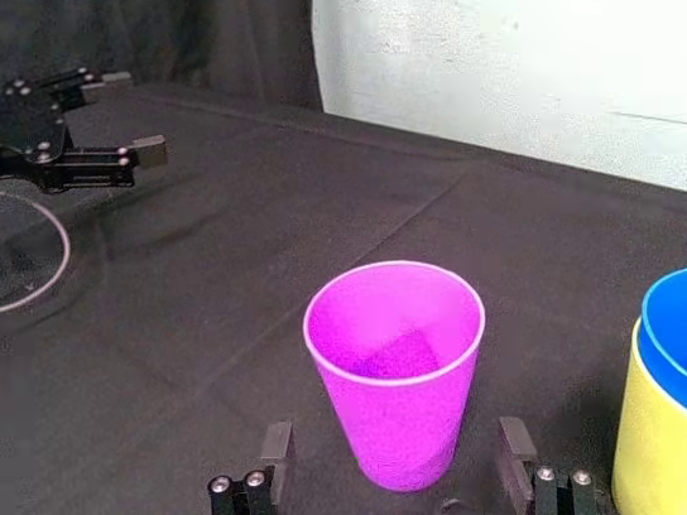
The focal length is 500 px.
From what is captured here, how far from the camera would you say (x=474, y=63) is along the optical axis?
0.721 metres

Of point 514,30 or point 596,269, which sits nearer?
point 596,269

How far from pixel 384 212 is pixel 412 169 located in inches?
3.02

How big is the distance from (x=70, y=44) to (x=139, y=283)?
0.511 meters

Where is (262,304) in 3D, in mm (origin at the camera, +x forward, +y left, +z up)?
(318, 52, -30)

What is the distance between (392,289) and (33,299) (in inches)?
10.99

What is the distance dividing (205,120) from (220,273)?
0.335 m

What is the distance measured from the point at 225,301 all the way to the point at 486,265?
0.564 ft

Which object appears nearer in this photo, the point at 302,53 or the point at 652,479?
the point at 652,479

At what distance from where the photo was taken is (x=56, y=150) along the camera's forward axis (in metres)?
0.302

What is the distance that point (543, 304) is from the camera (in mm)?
287

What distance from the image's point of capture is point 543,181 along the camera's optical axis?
15.85 inches

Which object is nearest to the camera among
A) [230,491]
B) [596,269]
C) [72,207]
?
[230,491]

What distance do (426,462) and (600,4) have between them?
1.963ft

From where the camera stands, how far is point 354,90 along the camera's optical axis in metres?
0.909

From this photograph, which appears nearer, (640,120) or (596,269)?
(596,269)

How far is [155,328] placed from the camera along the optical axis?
1.019 ft

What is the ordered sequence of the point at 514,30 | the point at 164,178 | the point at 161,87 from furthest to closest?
the point at 161,87
the point at 514,30
the point at 164,178

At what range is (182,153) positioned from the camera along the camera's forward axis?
54.3cm

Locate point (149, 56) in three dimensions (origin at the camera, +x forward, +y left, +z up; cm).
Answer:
(77.1, 29.0, 30.2)

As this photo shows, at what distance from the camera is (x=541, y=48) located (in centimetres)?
64.5

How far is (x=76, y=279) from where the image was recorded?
36.7 cm

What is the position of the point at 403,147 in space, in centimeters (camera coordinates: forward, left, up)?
(49.0, -5.9, 10.7)
